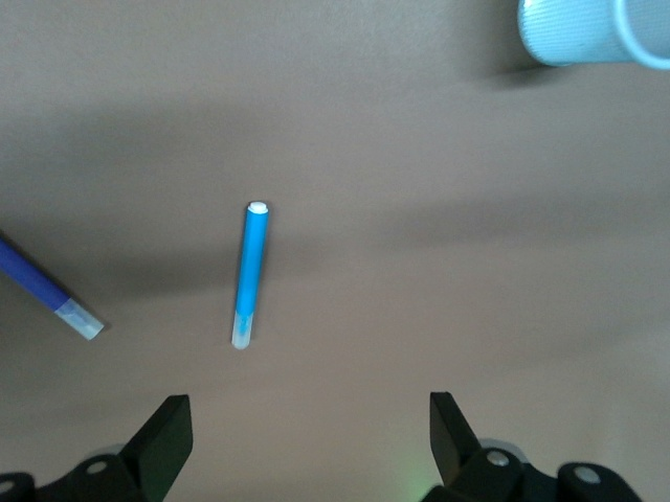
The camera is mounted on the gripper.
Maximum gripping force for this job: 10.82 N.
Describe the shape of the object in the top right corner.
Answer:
It is round and hollow, like a cylinder with a rounded rim.
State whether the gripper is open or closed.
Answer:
It is open.
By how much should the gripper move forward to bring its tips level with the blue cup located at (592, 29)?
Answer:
about 3.3 in
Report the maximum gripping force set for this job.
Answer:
10.82 N
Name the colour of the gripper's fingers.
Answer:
The gripper's fingers are black.
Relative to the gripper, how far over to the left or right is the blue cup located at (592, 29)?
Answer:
6.1 in right
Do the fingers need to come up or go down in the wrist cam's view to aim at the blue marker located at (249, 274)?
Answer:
up
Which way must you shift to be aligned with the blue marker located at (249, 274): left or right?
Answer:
left
